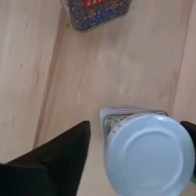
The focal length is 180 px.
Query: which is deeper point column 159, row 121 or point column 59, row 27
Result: point column 59, row 27
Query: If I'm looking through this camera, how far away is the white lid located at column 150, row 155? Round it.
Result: ~3 in
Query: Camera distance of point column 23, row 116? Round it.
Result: ~7 in
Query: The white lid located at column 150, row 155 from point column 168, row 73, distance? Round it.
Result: ~5 in
